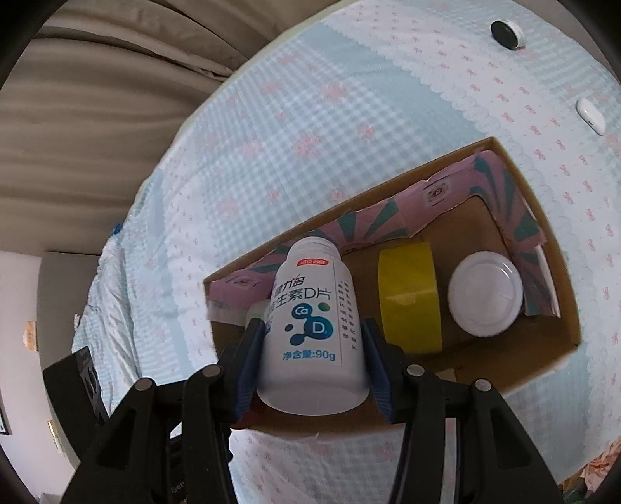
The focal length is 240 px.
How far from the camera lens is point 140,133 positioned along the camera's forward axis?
51.0 centimetres

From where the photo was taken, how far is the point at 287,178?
31.4 cm

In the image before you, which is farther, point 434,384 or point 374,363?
point 374,363

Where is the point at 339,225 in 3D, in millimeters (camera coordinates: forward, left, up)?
(190, -22, 31)

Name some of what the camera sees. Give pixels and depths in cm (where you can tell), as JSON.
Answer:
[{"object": "small white case", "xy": [590, 114]}, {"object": "white round lid", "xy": [484, 298], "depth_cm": 14.6}, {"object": "box", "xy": [541, 218]}, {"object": "yellow tape roll", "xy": [409, 298], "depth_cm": 15.3}, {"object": "white vitamin bottle", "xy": [310, 321], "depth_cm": 9.7}]

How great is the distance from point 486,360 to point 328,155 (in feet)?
0.934

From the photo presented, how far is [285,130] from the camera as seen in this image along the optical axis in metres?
0.325

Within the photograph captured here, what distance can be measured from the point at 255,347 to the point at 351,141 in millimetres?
268

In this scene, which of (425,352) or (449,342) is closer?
(425,352)

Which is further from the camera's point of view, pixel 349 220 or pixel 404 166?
pixel 404 166

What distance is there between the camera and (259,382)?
88mm

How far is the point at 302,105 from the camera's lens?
0.314m

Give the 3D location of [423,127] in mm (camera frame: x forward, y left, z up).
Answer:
(224, -130, 159)

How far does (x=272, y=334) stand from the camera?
99mm

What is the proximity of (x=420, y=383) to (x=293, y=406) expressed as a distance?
0.055 m

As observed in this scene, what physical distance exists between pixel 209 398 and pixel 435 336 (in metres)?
0.147

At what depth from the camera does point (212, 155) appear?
1.364 ft

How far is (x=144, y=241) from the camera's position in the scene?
0.552 metres
